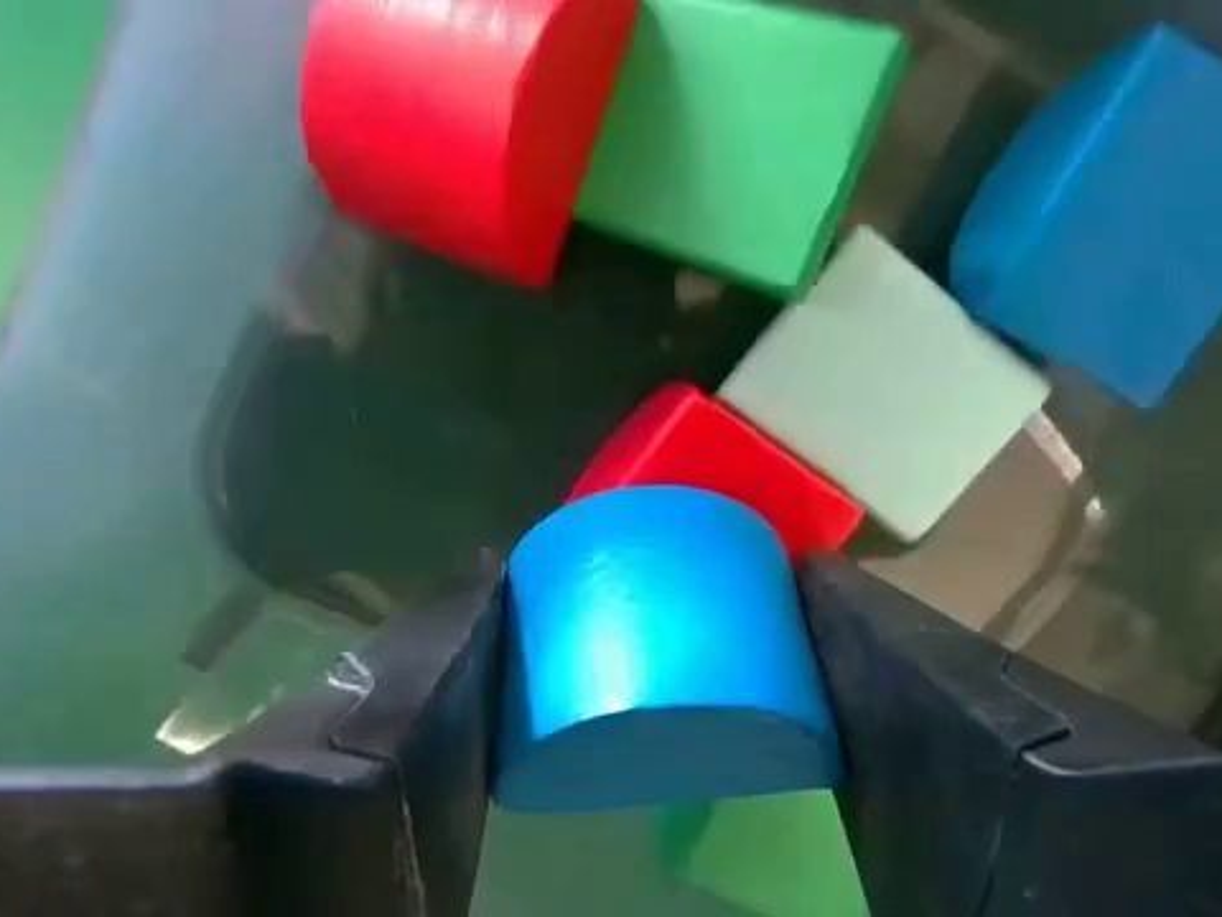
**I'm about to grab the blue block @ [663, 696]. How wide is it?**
0.032 m.

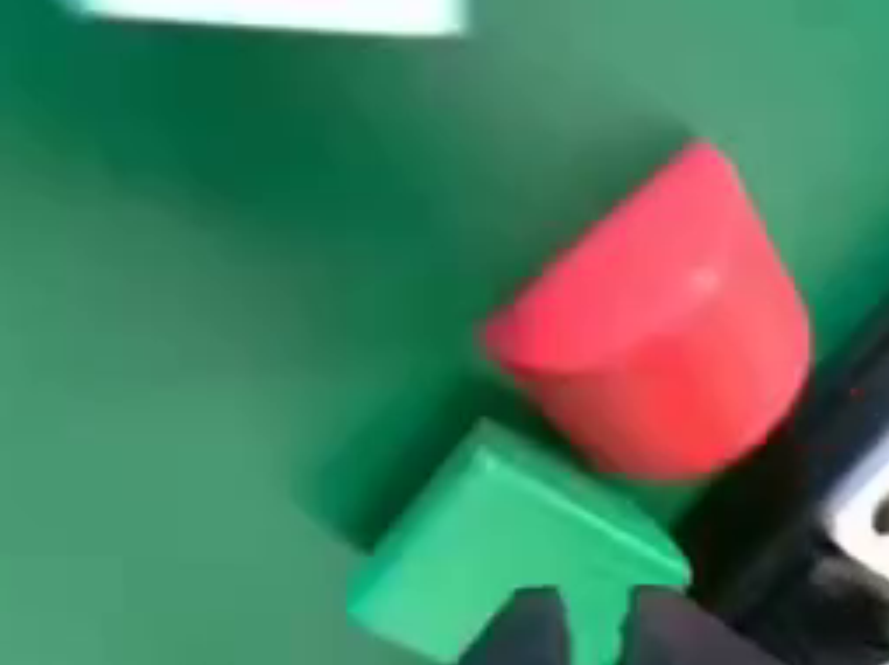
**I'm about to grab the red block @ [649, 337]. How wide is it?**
0.039 m.

